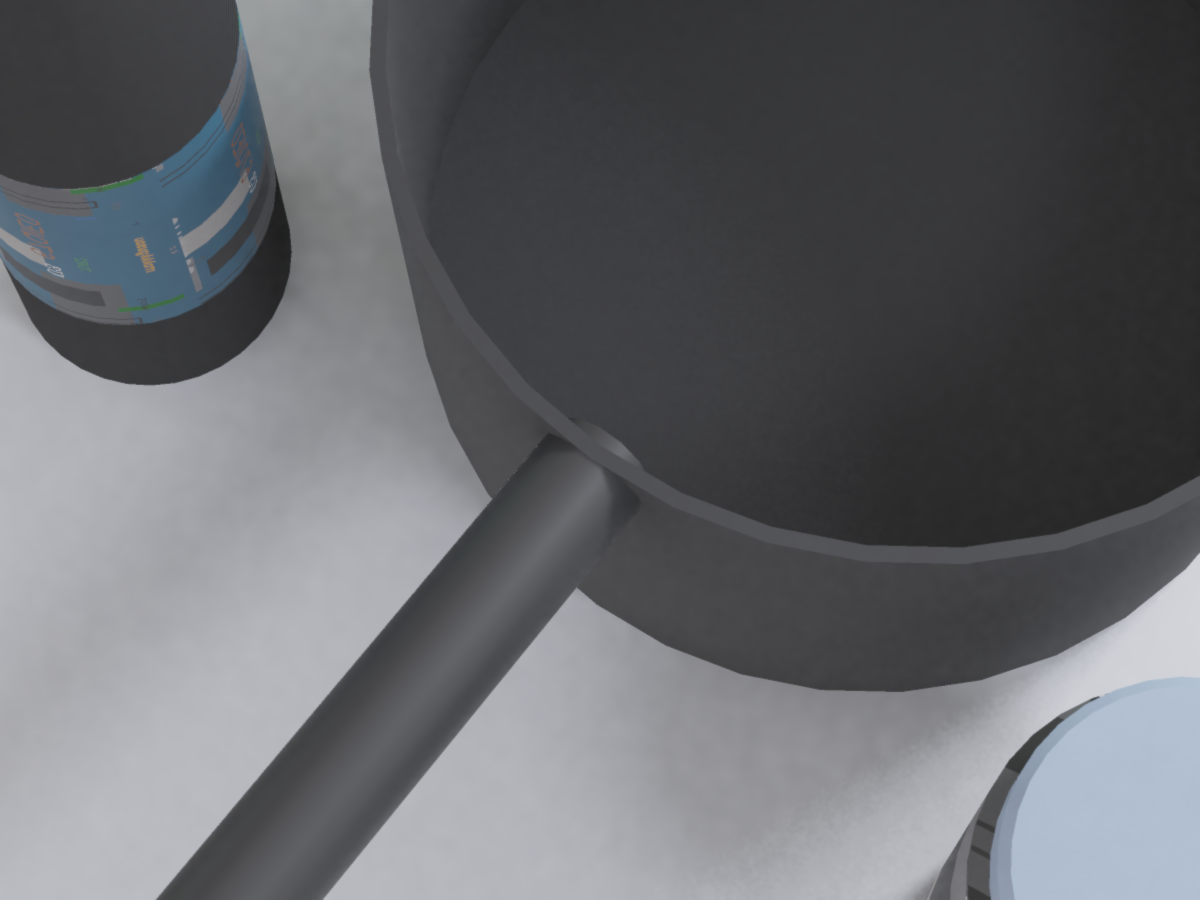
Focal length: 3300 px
**Is pixel [313, 606] less than 30 cm out from the lens? Yes or no?**
No.

**How much is the distance from pixel [313, 606] to pixel [929, 893] (cm)? Number only.**
14.3

**depth of pixel [422, 172]
Give it in cm. Number only.**
69.2

**Is pixel [915, 536] less than 40 cm away from where the picture was taken? Yes or no?**
No.

**Looking at this photo, what's the depth of pixel [122, 191] (cm)? Number only.**
60.4

**Could you work out the distance between pixel [422, 172] and pixel [1199, 140] (cm)? Number only.**
17.1

